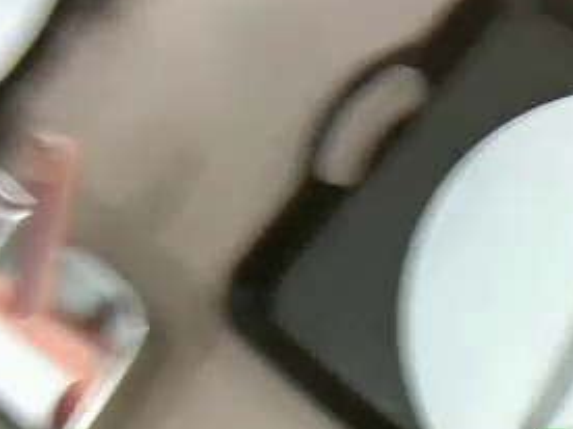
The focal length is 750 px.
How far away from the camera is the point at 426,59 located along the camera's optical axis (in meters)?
0.450

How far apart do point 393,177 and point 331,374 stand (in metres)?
0.120

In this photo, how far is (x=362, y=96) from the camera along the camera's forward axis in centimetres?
45.7

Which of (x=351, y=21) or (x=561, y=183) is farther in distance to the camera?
(x=351, y=21)

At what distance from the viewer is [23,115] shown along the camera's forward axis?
0.533 metres

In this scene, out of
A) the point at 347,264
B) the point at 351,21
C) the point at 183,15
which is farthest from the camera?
the point at 183,15

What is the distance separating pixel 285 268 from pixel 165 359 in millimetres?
92

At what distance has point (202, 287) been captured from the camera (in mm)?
452

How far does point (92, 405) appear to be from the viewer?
0.388 meters

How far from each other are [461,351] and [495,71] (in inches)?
6.78

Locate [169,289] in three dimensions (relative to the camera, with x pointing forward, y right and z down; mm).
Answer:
(458, -72, 45)

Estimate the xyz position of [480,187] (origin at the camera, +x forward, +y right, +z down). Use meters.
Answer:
(0.405, 0.107, -0.015)

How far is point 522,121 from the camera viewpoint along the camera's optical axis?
0.408 metres

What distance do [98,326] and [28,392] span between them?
0.059 m

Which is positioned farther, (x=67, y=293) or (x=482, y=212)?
(x=67, y=293)

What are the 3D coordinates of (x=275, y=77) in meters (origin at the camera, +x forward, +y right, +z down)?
(0.480, -0.008, -0.088)

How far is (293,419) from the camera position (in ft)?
1.352

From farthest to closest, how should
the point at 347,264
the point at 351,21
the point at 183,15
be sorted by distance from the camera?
the point at 183,15, the point at 351,21, the point at 347,264

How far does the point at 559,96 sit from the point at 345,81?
5.18 inches

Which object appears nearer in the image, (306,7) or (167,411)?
(167,411)

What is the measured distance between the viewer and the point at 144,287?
18.25 inches

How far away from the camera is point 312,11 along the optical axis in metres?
0.487

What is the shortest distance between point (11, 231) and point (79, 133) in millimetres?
83
